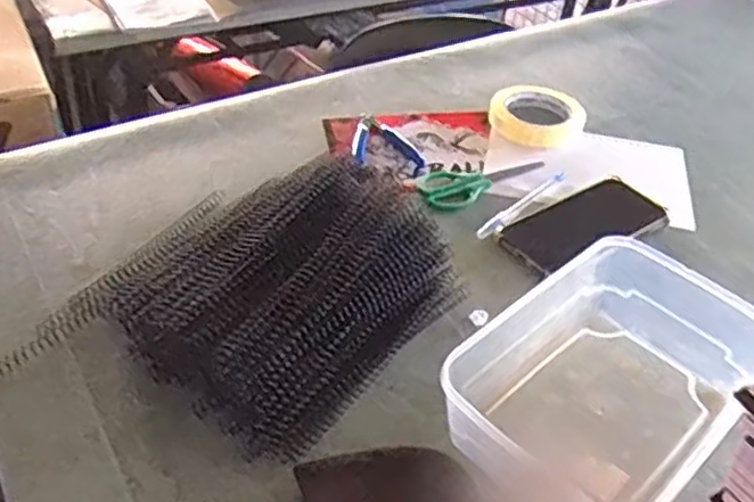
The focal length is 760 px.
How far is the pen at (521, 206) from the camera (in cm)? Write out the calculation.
Edge pixels: (477, 237), (565, 176)
Actual span across the view ~ 10.6 cm
Span in pixels = sqrt((565 - 477)**2 + (237 - 176)**2) = 107 px
Distance from the camera = focal length * actual span / span in pixels = 760 * 10.6 / 107 = 75.3 cm
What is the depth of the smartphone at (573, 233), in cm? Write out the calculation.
Edge pixels: (512, 254), (648, 198)
Actual span across the view ~ 14.1 cm
Span in pixels = sqrt((648 - 512)**2 + (254 - 198)**2) = 147 px
Distance from the camera = focal length * actual span / span in pixels = 760 * 14.1 / 147 = 72.9 cm
